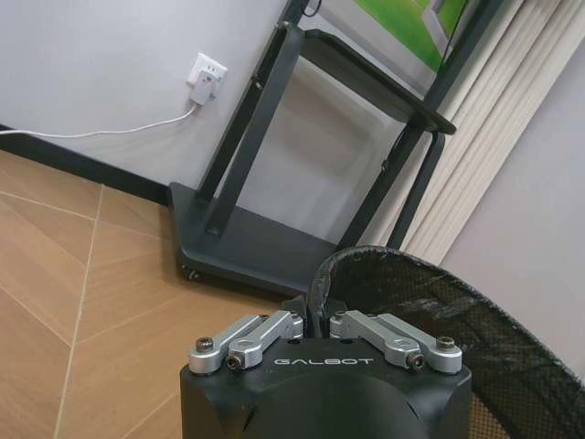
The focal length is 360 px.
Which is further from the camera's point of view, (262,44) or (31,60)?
(262,44)

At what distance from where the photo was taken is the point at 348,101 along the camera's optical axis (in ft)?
3.848

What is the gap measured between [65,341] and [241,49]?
0.832m

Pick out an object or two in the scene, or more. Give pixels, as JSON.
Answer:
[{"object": "mesh wall", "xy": [475, 320]}]

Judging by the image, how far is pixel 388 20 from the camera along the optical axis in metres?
1.105

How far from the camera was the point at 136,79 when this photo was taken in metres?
0.922

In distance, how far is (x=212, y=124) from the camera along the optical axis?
1043mm

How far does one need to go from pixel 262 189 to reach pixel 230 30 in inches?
18.54

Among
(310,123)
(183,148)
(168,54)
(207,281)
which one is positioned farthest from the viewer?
(310,123)

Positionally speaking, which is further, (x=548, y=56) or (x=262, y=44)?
(x=548, y=56)

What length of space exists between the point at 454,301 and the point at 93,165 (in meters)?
0.972

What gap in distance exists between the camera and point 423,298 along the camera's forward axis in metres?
0.301

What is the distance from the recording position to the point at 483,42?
1.141 meters

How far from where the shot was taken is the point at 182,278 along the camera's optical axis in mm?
765

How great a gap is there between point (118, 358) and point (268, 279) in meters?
0.344

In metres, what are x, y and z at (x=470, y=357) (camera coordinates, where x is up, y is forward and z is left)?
(-0.106, 0.288, -0.142)

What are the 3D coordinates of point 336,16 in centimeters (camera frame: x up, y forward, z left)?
(60.6, 104.1, -12.4)

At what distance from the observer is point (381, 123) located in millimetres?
1256
